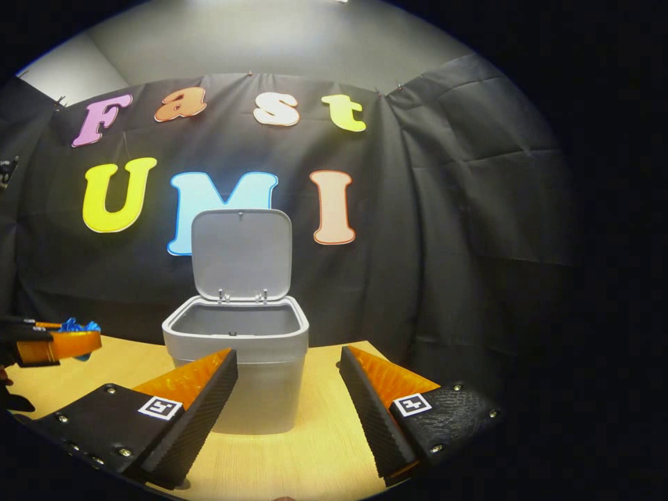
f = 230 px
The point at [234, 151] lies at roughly 64.3 centimetres from the camera.
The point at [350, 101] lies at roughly 86.3 centimetres from the camera.
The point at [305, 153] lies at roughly 75.3 centimetres from the camera.
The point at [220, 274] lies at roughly 40.6 centimetres from the camera.
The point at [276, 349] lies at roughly 24.0 centimetres from the camera.
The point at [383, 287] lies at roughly 87.5 centimetres from the camera.
